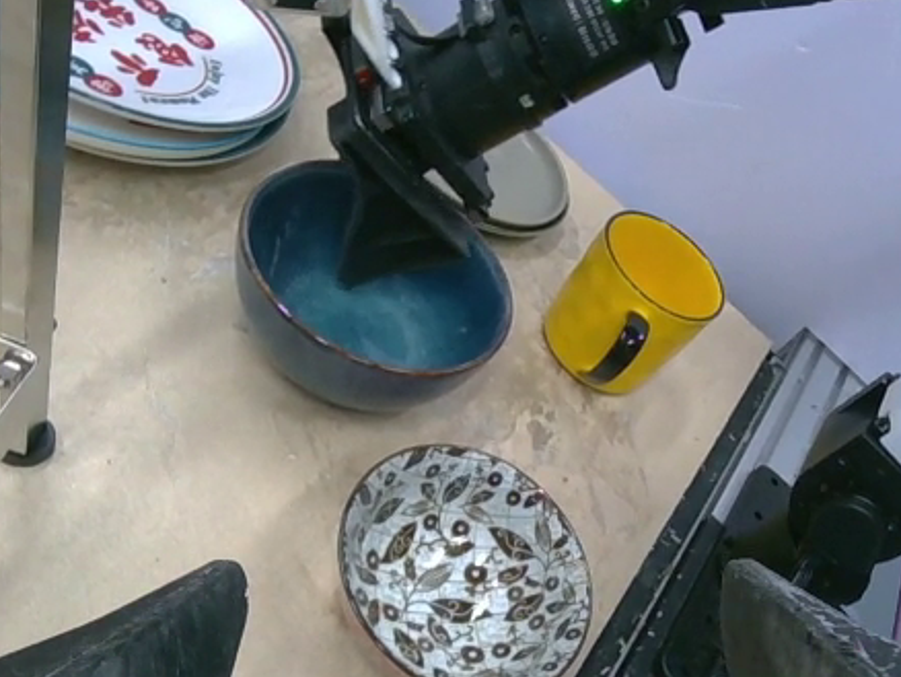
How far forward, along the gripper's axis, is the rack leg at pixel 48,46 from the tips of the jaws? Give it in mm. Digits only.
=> 126
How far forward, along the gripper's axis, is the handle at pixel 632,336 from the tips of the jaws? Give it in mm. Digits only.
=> 268
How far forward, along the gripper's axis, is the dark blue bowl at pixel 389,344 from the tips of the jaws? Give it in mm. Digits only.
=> 265
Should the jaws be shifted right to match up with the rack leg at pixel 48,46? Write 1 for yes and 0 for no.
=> 0
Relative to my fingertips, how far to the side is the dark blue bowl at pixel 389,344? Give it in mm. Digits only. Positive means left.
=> 67
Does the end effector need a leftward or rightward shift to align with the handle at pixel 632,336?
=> right
